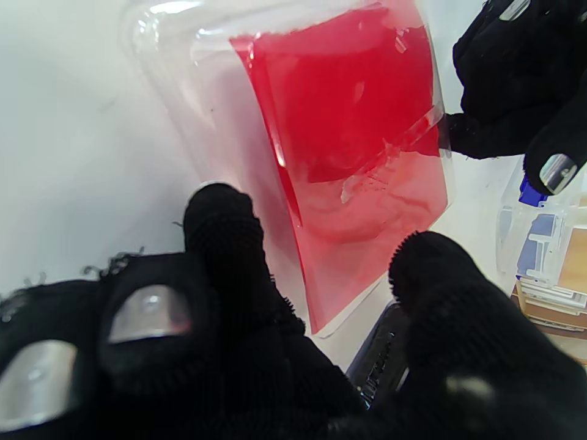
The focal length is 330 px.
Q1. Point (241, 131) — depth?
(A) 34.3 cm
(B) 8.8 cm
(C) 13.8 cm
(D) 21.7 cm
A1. C

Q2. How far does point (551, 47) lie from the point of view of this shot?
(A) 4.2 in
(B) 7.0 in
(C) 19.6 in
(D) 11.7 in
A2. B

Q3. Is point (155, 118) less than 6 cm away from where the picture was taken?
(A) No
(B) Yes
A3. A

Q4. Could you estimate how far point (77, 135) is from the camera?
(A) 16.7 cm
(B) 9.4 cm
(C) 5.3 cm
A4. B

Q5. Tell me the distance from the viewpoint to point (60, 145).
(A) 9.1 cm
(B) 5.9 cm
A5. A

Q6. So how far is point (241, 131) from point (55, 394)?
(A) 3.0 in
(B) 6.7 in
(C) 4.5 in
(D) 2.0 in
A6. C

